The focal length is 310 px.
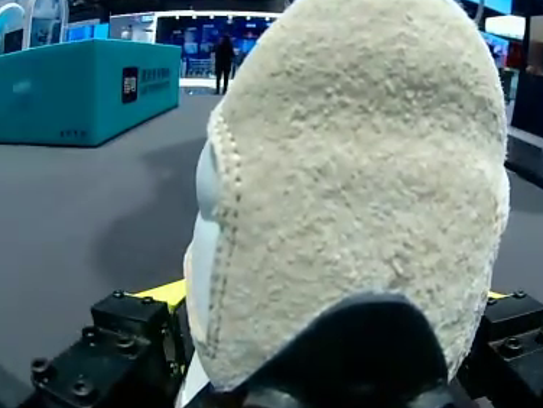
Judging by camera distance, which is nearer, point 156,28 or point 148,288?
point 148,288

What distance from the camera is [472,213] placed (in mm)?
47

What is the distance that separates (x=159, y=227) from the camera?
20.3 cm

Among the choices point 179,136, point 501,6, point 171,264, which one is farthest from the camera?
point 501,6

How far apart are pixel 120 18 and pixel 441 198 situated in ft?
20.90

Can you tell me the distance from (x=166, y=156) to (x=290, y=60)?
316 mm

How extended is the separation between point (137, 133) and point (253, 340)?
0.44 metres

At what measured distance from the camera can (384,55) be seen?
0.153ft

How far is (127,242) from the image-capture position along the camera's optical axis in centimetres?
18.3

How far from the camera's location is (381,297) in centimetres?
4.7

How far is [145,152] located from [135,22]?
19.155 ft

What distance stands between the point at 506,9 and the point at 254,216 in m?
3.12

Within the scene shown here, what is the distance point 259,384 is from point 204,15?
18.554ft

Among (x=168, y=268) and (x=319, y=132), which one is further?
(x=168, y=268)

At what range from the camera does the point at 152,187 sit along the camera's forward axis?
0.861 feet

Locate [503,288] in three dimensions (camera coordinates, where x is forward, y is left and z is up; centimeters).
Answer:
(14.1, -13.5, -5.6)

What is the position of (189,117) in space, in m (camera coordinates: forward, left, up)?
(0.548, 0.158, 0.156)

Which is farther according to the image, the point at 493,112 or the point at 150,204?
the point at 150,204

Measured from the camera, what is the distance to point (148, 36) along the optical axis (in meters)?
4.70

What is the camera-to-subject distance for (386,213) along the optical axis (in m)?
0.05

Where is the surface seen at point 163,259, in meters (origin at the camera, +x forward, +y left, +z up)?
(0.172, 0.064, -0.033)

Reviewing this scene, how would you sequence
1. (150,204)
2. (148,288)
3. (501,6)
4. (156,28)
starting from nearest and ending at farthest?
(148,288) → (150,204) → (501,6) → (156,28)

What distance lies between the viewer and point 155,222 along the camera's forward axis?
20.9 cm
